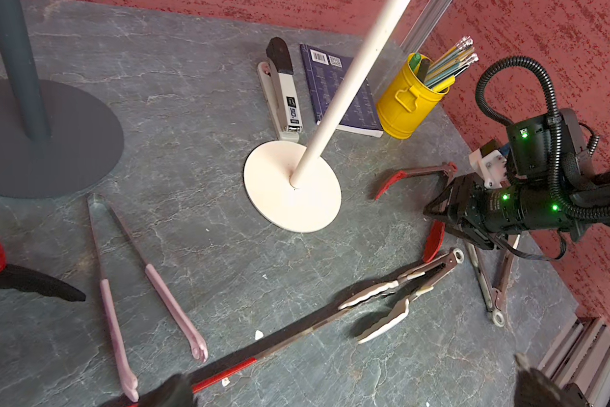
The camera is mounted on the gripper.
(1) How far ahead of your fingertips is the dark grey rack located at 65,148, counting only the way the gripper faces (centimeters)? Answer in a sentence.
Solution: The forward distance from the fingertips along the tool axis to the dark grey rack located at 65,148 is 25.8 centimeters.
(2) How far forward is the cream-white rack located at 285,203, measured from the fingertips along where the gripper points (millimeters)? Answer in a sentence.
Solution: To be level with the cream-white rack located at 285,203, the gripper must still advance 323 millimeters.
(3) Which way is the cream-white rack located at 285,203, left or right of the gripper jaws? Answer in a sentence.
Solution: To grasp the cream-white rack located at 285,203, the jaws have to slide left.
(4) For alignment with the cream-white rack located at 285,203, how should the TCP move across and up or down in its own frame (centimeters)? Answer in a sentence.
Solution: It's 9.0 centimeters left and 11.2 centimeters down in the gripper's frame.
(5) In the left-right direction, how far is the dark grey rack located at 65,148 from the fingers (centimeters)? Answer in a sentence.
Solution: The sideways correction needed to align the end effector with the dark grey rack located at 65,148 is 29.3 centimeters left.
